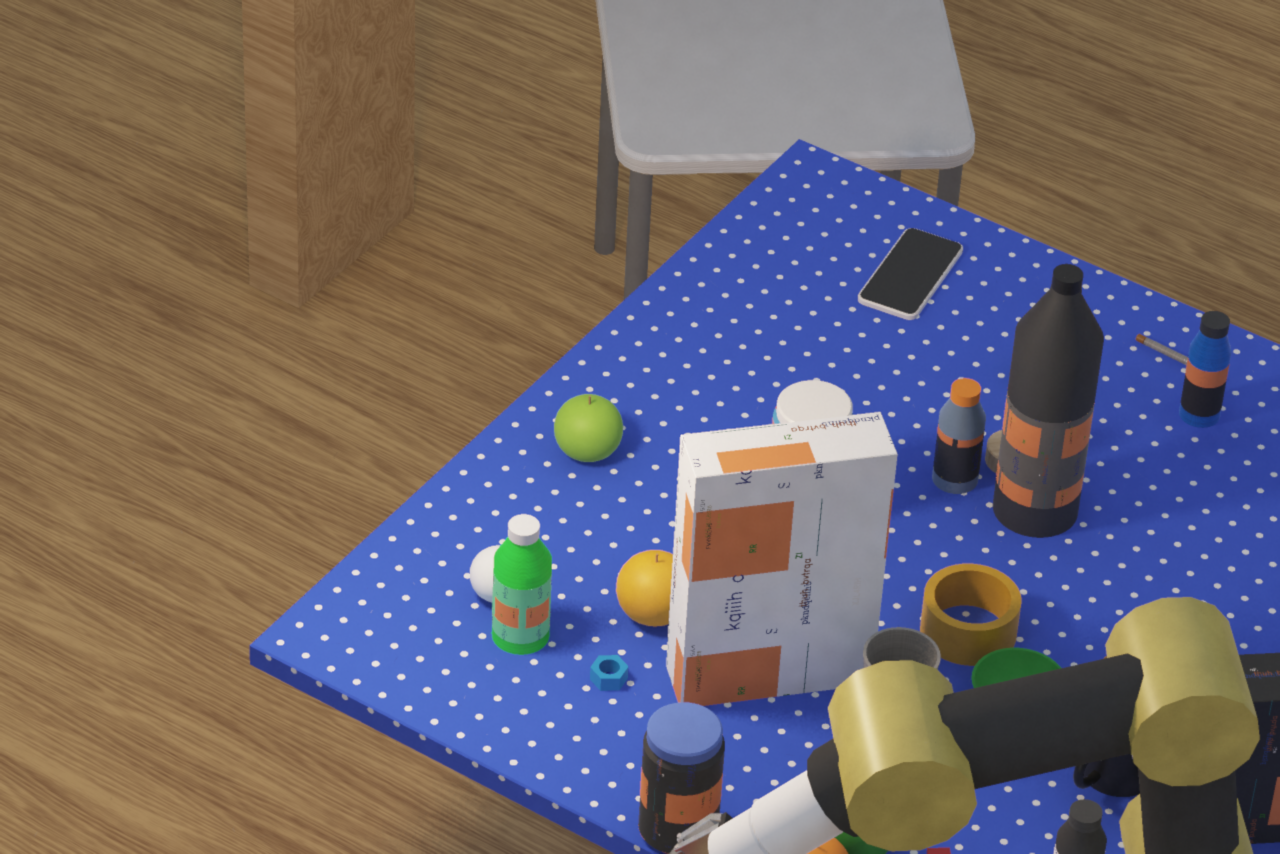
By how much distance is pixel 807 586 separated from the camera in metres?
3.964

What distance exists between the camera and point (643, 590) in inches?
160.50

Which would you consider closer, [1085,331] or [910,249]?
[1085,331]

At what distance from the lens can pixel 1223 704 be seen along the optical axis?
3477 millimetres

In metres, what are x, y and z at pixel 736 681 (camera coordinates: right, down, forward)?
(0.093, 0.246, 4.029)

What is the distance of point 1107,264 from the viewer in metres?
5.640

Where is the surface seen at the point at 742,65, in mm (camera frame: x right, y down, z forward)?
(127, -448, 5170)

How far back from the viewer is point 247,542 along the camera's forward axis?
16.914 feet

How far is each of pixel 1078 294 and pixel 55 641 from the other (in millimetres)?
1517

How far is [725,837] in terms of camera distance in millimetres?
3588

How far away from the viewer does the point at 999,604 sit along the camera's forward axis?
4141 mm

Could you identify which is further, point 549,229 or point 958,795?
point 549,229

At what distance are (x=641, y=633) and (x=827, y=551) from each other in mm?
263

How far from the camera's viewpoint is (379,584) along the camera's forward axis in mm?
4152

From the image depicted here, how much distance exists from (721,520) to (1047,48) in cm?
227.8

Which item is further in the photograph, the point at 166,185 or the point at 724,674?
the point at 166,185

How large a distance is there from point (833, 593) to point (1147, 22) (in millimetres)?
2288

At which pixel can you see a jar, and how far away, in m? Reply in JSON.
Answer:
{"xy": [679, 772], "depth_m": 3.813}
